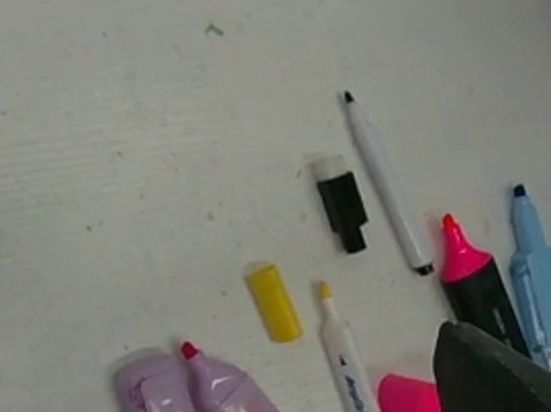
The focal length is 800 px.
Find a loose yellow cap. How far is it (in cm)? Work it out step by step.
Pixel: (274, 300)
Opposite edges: (257, 263), (290, 342)
Apparent span = √((290 − 257)² + (342 − 263)²) = 86 px
Real span ≈ 3.4 cm
Depth = focal length × real span ÷ apparent span = 800 × 3.4 ÷ 86 = 31.6 cm
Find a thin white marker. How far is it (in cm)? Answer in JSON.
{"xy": [360, 400], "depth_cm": 32.8}
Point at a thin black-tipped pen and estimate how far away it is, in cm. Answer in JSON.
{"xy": [384, 186], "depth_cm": 34.8}
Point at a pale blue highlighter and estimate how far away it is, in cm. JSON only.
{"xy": [539, 298], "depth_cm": 36.7}
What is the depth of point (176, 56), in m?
0.319
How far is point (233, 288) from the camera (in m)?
0.319
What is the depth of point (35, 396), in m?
0.285
